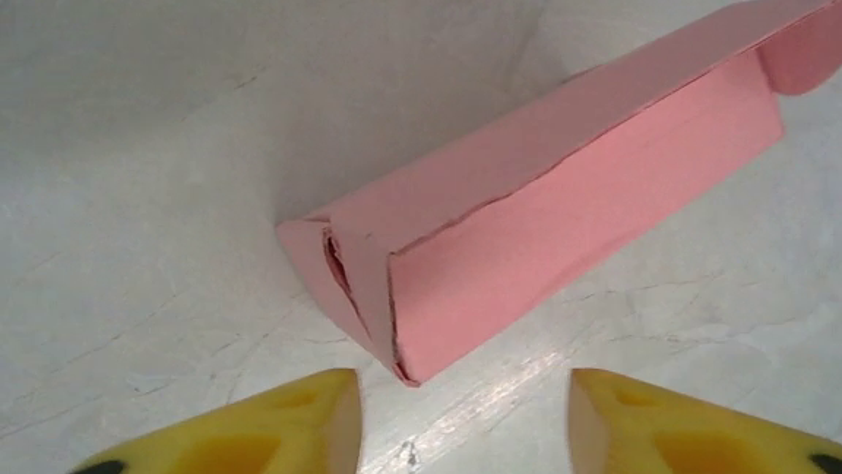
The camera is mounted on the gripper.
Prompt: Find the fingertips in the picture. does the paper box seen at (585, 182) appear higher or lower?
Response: higher

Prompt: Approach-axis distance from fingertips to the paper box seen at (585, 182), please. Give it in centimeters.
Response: 7.1 centimeters

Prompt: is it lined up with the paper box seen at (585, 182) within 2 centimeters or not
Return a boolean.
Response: false

